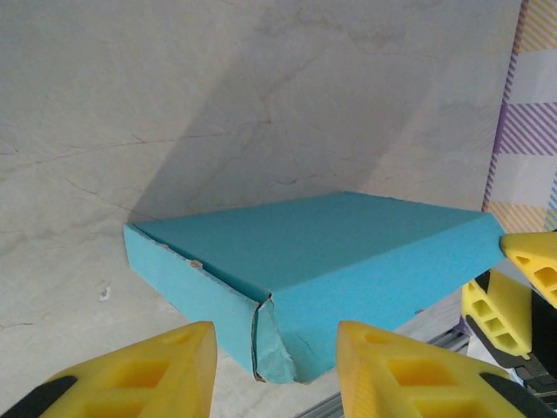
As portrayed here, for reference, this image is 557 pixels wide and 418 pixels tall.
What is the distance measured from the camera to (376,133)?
34.6 cm

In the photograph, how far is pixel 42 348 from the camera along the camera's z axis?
0.607 ft

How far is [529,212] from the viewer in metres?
0.593

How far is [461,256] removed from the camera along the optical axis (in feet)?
0.602

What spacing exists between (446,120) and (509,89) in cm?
28.7

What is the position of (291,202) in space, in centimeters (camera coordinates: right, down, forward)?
(1.5, -0.6, 27.4)

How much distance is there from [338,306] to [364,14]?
281mm

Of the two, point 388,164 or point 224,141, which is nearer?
point 224,141

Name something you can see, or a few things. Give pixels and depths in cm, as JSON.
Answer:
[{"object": "box", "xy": [331, 253], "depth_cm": 14.7}]

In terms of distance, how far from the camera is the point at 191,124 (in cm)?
21.7

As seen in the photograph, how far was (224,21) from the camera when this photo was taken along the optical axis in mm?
219

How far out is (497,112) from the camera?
550 mm

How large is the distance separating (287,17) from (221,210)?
0.490ft

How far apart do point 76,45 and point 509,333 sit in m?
0.300

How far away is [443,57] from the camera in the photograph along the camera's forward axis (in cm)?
40.6

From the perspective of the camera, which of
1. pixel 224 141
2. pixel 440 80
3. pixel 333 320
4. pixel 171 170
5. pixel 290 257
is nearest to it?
pixel 333 320

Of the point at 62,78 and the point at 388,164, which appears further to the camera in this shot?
the point at 388,164

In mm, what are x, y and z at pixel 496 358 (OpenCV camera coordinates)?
(148, 98, 225)
